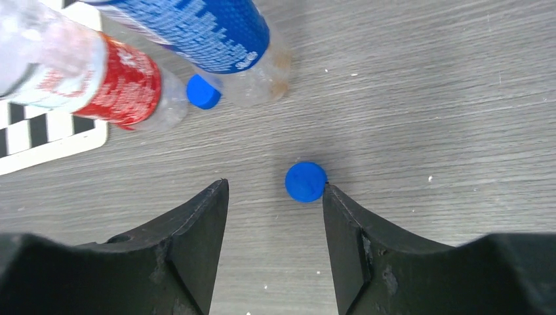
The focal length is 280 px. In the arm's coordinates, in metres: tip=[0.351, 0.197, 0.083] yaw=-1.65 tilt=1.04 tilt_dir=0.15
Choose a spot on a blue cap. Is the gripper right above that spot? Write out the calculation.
Blue cap: pixel (305, 176)
Going straight down, the gripper lands at: (305, 190)
Gap right in the image ≈ 0.001 m
Gap up in the image ≈ 0.009 m
Image right, in the arm's axes = (cos(yaw), sin(yaw)) = (cos(-1.65), sin(-1.65)) = (-0.079, -0.997)
Image up, in the arm's axes = (-sin(yaw), cos(yaw)) = (0.997, -0.079)
Move = gap right * image right + gap up * image up = 0.001 * (-0.079, -0.997) + 0.009 * (0.997, -0.079) = (0.009, -0.002) m
Goal = tip + move = (0.351, 0.197) + (0.009, -0.002) = (0.360, 0.195) m
Length of the move = sqrt(0.009^2 + (-0.002)^2) = 0.009 m
Lined up (within 0.02 m)? 0.009 < 0.02, so yes
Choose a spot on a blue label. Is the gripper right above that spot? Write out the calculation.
Blue label: pixel (215, 32)
Going straight down, the gripper lands at: (305, 190)
Gap right in the image ≈ -0.015 m
Gap up in the image ≈ 0.072 m
Image right, in the arm's axes = (cos(yaw), sin(yaw)) = (cos(-1.65), sin(-1.65)) = (-0.079, -0.997)
Image up, in the arm's axes = (-sin(yaw), cos(yaw)) = (0.997, -0.079)
Move = gap right * image right + gap up * image up = -0.015 * (-0.079, -0.997) + 0.072 * (0.997, -0.079) = (0.073, 0.009) m
Goal = tip + move = (0.351, 0.197) + (0.073, 0.009) = (0.424, 0.206) m
Length of the move = sqrt(0.073^2 + 0.009^2) = 0.074 m
Lined up (within 0.02 m)? 0.074 >= 0.02, so no
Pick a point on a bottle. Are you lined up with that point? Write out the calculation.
Bottle: pixel (74, 72)
Going straight down, the gripper lands at: (305, 190)
Gap right in the image ≈ -0.101 m
Gap up in the image ≈ 0.063 m
Image right, in the arm's axes = (cos(yaw), sin(yaw)) = (cos(-1.65), sin(-1.65)) = (-0.079, -0.997)
Image up, in the arm's axes = (-sin(yaw), cos(yaw)) = (0.997, -0.079)
Move = gap right * image right + gap up * image up = -0.101 * (-0.079, -0.997) + 0.063 * (0.997, -0.079) = (0.071, 0.096) m
Goal = tip + move = (0.351, 0.197) + (0.071, 0.096) = (0.422, 0.293) m
Length of the move = sqrt(0.071^2 + 0.096^2) = 0.119 m
Lined up (within 0.02 m)? 0.119 >= 0.02, so no
